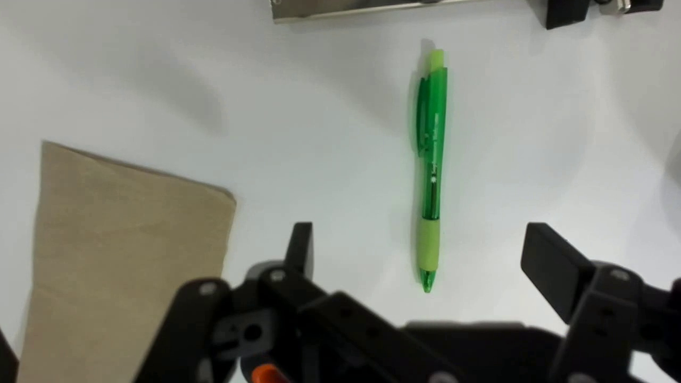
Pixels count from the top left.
the clip @ (421, 116) ↔ the white table @ (330, 132) distance: 49mm
the white table @ (330, 132) camera depth: 209mm
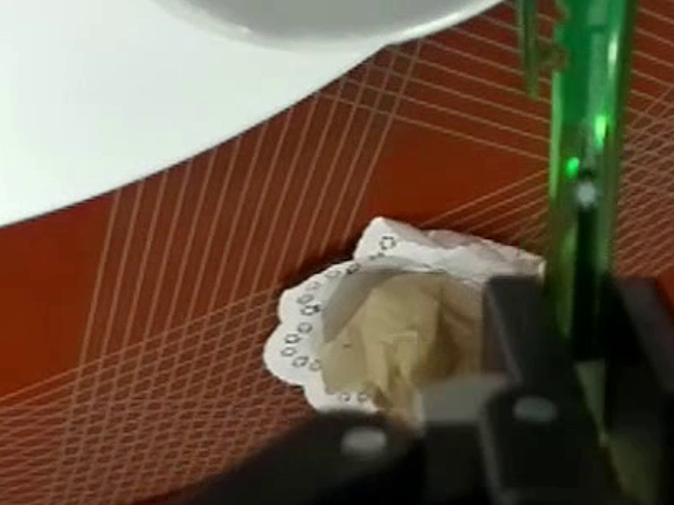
the surface at (395, 179) ↔ the surface at (189, 403) distance: 286mm
the surface at (655, 157) camera depth: 974mm
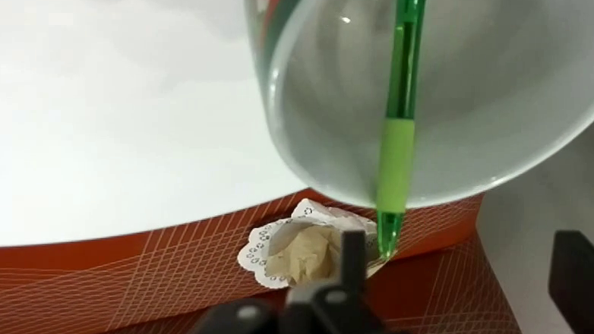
the surface at (305, 71) ↔ the pen @ (396, 156) distance: 54mm
the surface at (510, 277) camera depth: 1220mm
